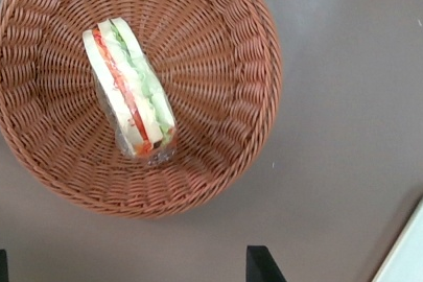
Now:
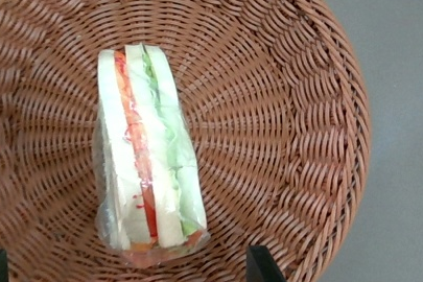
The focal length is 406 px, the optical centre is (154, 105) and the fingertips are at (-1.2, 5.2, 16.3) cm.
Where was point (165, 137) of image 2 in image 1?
[138, 79]
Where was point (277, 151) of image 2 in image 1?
[224, 62]
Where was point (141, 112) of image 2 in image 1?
[120, 67]
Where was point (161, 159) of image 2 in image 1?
[139, 93]
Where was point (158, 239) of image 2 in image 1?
[149, 140]
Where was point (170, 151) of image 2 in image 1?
[144, 87]
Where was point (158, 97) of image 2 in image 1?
[128, 54]
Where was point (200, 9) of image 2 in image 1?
out of view
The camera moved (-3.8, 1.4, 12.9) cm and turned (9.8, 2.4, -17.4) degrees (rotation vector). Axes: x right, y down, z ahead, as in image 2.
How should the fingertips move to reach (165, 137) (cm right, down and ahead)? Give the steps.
Match in image 1: (138, 79)
Lens distortion: small
Corrected for the turn = (138, 79) rotated by (-9.8, -2.4, 17.4) degrees = (119, 141)
Parallax in x = 119 − 165 = -46 px
Pixels from centre = 119 − 154 = -35 px
Depth = (focal length × move right − pixels from centre × move ahead) / parallax = (406 × (-3.8) − (-35) × 12.9) / (-46) = (-1542.8 − (-451.5)) / (-46) = -1091.3 / (-46) = 23.7 cm
Right of the camera = (x − centre x) × depth / focal length = (165 − 154) × 23.7 / 406 = 0.6 cm
Down from the camera = (y − centre y) × depth / focal length = (137 − 105) × 23.7 / 406 = 1.9 cm
Offset = (right, down, depth) − fingertips = (0.6, 1.9, 23.7) − (-1.2, 5.2, 16.3) = (1.8, -3.3, 7.4) cm
Between the fingers? no
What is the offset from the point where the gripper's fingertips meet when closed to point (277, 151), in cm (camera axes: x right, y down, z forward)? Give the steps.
Match in image 1: (224, 62)
Lens distortion: small
Corrected for the turn = (224, 62) rotated by (-9.8, -2.4, 17.4) degrees = (206, 151)
Parallax in x = 206 − 277 = -71 px
Pixels from centre = 206 − 154 = 52 px
Depth = (focal length × move right − pixels from centre × move ahead) / parallax = (406 × (-3.8) − 52 × 12.9) / (-71) = (-1542.8 − 670.8) / (-71) = -2213.6 / (-71) = 31.2 cm
Right of the camera = (x − centre x) × depth / focal length = (277 − 154) × 31.2 / 406 = 9.5 cm
Down from the camera = (y − centre y) × depth / focal length = (151 − 105) × 31.2 / 406 = 3.5 cm
Offset = (right, down, depth) − fingertips = (9.5, 3.5, 31.2) − (-1.2, 5.2, 16.3) = (10.7, -1.7, 14.9) cm
Between the fingers? no
